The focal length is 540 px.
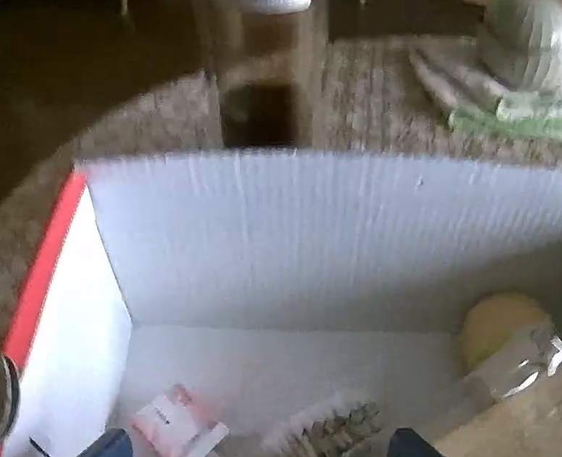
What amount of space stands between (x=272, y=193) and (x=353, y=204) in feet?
0.106

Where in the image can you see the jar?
[263,43]

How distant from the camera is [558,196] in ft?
0.667

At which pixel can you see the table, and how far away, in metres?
(521, 145), 0.389 metres

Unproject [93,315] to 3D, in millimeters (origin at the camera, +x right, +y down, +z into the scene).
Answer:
(-78, 35, 216)

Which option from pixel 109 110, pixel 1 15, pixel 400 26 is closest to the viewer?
pixel 109 110

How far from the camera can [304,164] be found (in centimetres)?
20.3

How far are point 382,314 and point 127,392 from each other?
0.130 meters

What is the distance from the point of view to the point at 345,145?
384mm

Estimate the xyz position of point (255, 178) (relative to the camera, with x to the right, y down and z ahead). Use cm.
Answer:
(-1.0, -1.9, 20.8)

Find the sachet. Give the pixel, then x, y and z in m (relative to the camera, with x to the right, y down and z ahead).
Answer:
[177, 424], at (-0.043, 0.080, 0.212)

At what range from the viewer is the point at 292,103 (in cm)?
28.0

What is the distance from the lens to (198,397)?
0.247m

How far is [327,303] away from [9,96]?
154.2 cm

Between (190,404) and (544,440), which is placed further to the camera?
(190,404)

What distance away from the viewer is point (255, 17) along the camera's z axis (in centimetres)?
23.4

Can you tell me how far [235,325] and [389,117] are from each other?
0.727ft

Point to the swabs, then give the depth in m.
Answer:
[332, 442], 0.202 m

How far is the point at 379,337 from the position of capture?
26.7 cm

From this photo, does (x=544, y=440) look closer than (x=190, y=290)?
Yes

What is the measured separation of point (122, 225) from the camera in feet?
0.735
